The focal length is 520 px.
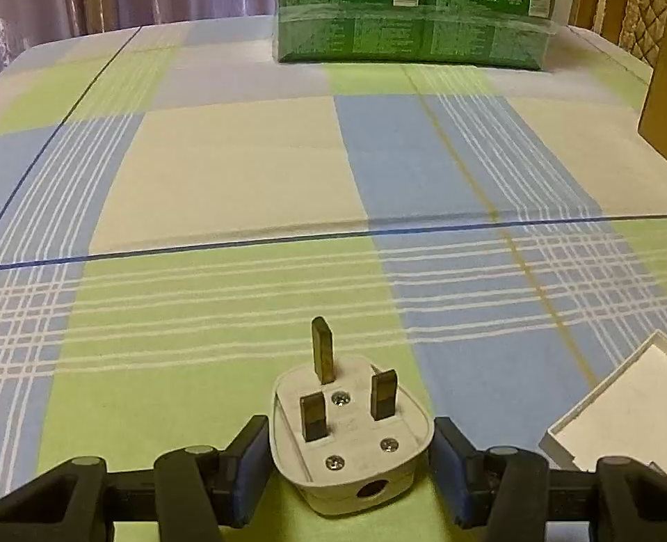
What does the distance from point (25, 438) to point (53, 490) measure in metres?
0.109

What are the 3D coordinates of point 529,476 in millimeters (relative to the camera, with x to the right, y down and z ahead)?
(37, 38, 87)

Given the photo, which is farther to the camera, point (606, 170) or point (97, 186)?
point (606, 170)

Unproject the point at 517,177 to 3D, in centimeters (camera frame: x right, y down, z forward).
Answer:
(11.5, -6.0, 31.1)

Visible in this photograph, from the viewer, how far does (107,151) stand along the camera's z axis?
12.91 inches

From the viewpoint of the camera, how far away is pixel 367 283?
0.235 m

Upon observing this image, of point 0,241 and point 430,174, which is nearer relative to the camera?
point 0,241

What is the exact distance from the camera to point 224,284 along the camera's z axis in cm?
23.3

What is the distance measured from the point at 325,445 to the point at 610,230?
0.735ft

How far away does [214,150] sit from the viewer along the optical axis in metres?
0.326

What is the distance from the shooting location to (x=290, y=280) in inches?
9.28

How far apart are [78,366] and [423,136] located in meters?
0.262

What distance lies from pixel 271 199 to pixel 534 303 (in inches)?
5.86

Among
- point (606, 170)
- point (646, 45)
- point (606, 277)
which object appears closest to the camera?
point (606, 277)

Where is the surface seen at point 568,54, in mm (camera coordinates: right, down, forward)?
(278, -264, 541)

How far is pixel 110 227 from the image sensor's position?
0.864 ft

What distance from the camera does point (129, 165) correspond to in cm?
31.2

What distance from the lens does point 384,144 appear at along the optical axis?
1.098 ft

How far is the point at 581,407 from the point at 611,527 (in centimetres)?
12.4

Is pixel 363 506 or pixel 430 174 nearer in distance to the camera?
pixel 363 506

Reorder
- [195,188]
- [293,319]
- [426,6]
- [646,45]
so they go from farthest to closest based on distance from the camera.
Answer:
[646,45] → [426,6] → [195,188] → [293,319]

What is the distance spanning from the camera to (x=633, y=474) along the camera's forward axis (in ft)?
0.267

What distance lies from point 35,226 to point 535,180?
0.304 metres
